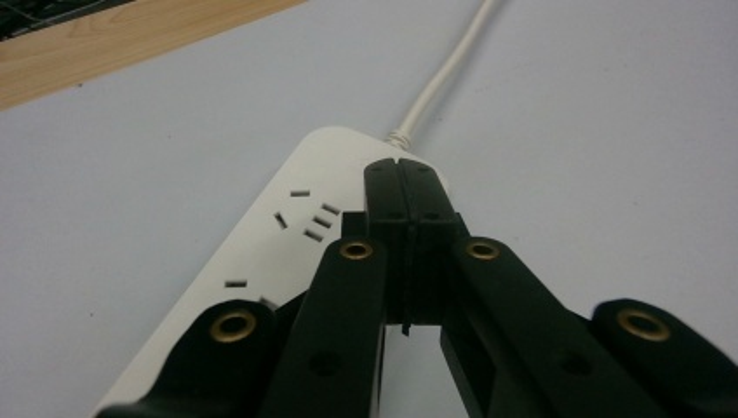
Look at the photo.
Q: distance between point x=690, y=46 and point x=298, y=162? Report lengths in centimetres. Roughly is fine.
27 centimeters.
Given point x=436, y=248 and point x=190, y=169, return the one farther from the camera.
Point x=190, y=169.
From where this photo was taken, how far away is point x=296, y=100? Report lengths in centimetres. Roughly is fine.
22 centimeters.
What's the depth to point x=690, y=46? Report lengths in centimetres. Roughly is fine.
25 centimeters.
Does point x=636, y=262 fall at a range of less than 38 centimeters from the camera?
Yes.
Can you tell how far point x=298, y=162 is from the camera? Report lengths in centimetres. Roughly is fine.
16 centimeters.
